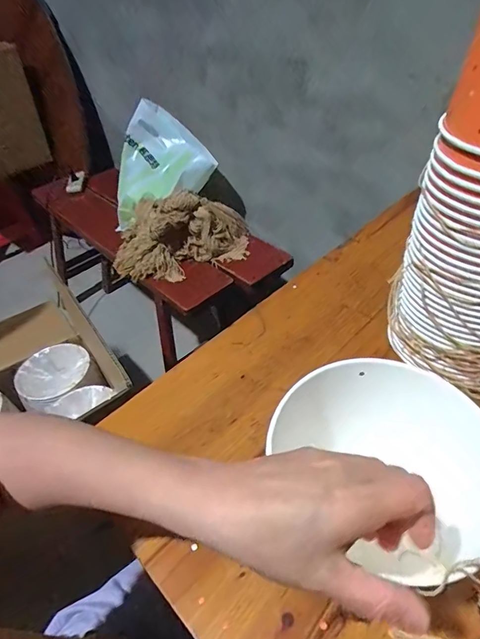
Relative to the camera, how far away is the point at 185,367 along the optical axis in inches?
20.77

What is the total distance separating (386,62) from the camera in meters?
0.794

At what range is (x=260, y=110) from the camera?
109.1cm

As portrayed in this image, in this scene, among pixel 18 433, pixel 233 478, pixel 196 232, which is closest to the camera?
pixel 233 478

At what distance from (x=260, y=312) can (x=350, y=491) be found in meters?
0.400

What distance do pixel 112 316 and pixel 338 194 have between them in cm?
127.0

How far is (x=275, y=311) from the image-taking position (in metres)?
0.596

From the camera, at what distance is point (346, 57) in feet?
2.755

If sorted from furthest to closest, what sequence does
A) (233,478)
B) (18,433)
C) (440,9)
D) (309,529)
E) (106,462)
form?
(440,9), (18,433), (106,462), (233,478), (309,529)

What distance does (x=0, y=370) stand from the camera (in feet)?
3.071

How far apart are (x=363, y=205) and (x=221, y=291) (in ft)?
1.419

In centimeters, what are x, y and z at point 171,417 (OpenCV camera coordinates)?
(-8.4, 11.9, 47.5)

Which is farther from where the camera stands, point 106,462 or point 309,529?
point 106,462

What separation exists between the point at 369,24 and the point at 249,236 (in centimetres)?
53.2

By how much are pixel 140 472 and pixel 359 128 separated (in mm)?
902

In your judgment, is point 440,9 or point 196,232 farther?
point 196,232

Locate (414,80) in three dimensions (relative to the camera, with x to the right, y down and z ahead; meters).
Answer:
(0.354, -0.484, 0.795)

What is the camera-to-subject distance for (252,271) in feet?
3.376

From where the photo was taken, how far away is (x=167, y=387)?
510 mm

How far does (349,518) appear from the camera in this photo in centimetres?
20.3

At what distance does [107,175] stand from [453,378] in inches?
54.50

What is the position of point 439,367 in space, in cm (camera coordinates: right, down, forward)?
(23.4, 5.6, 45.8)

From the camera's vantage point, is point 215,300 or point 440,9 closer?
point 440,9
